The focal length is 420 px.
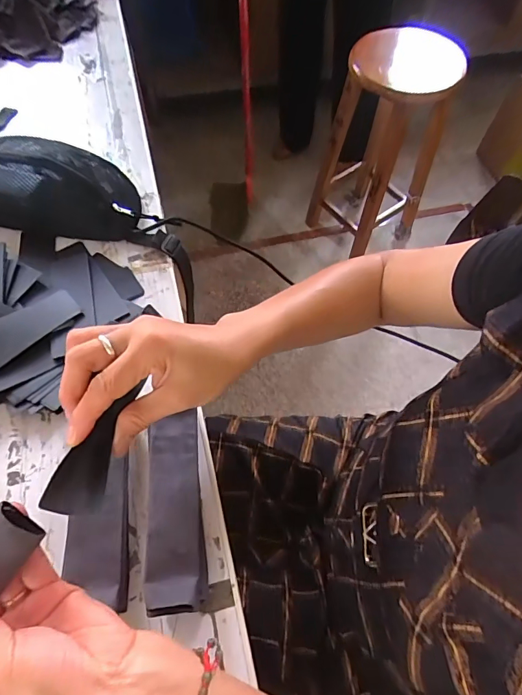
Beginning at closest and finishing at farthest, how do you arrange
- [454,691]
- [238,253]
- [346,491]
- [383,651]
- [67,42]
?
1. [454,691]
2. [383,651]
3. [346,491]
4. [67,42]
5. [238,253]

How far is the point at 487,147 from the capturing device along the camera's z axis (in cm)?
147.7

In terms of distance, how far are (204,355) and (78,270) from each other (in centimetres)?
31.5

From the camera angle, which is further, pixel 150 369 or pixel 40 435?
pixel 40 435

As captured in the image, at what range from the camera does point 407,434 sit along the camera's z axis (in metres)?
0.349

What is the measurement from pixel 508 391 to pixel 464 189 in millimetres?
1728

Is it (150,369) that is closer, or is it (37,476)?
(150,369)

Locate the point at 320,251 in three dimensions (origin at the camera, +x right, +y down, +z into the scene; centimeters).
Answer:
(22.5, -36.1, 156.2)

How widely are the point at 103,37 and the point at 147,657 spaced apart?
0.980 meters

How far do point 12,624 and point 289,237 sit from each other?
1.485 metres

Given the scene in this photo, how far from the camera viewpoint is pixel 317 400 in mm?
1206

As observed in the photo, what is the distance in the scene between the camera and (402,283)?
40.7 centimetres

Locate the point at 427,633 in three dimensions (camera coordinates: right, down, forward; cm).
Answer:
(10.3, 17.7, 25.8)

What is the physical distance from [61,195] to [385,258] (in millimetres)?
422

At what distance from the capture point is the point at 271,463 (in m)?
0.542

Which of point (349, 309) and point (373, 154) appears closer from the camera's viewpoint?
point (349, 309)

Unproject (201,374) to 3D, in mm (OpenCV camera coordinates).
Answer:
(-41, 19, 292)

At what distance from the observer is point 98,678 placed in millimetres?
229

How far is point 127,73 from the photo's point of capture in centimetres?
72.8

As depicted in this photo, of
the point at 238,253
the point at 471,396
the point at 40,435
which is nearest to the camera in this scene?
the point at 471,396

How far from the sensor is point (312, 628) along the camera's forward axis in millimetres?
476

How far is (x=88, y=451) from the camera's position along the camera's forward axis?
27.6cm
